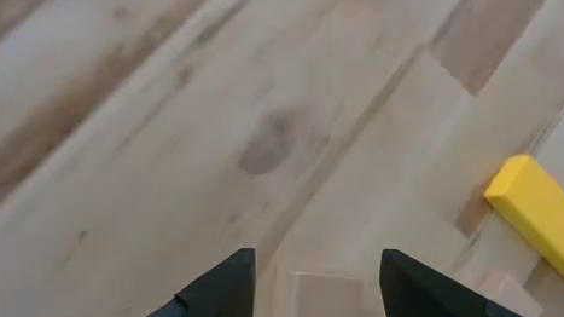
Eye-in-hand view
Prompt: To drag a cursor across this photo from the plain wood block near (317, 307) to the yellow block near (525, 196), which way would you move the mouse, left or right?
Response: right

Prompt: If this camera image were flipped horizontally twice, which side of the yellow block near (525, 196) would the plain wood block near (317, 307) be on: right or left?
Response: left

